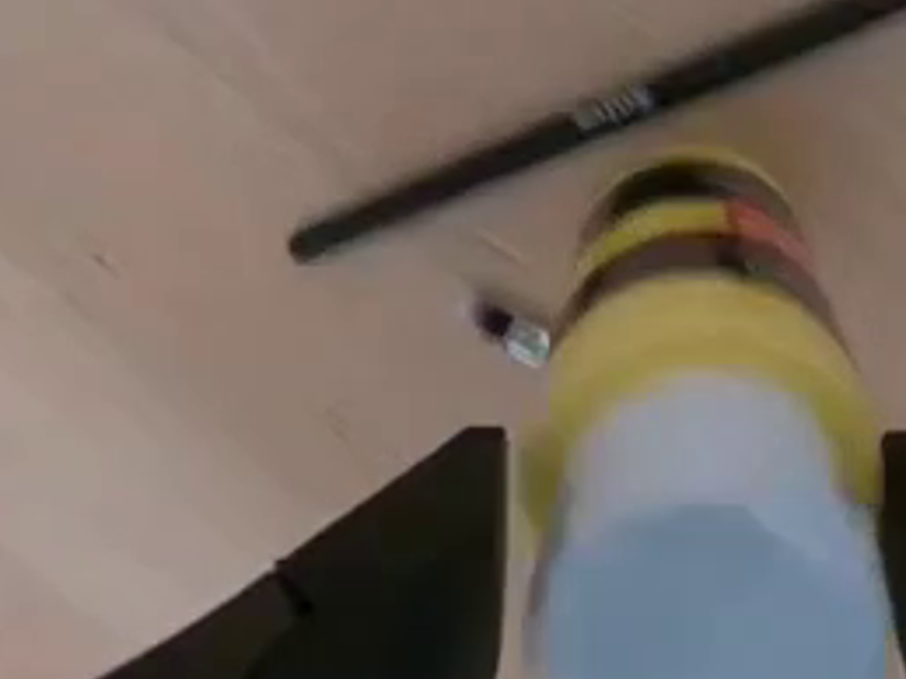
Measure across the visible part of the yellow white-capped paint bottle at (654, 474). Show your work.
Real size ≈ 3.1 cm
Endpoints: (522, 480), (878, 465)
Size in pixels = sqrt((878 - 522)^2 + (480 - 465)^2) = 356 px
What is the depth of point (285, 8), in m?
0.17
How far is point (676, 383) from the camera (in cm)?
9.4
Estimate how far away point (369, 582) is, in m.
0.07
